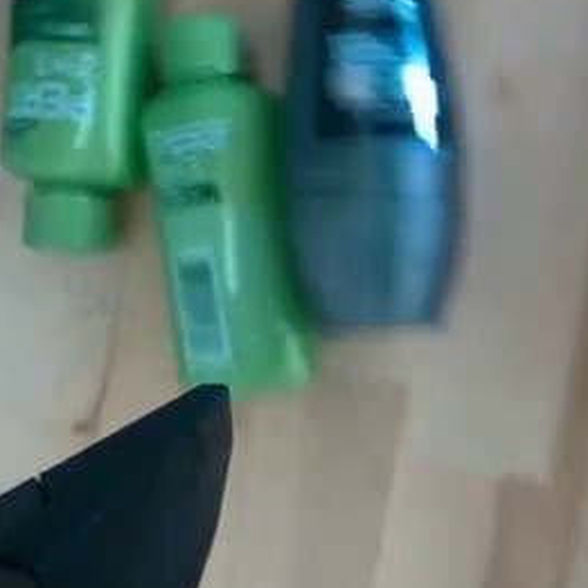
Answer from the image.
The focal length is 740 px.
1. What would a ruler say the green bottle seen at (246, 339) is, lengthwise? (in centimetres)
approximately 9.5cm
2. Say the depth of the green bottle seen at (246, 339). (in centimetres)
approximately 18.8cm
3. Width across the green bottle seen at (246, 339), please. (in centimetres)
approximately 3.1cm
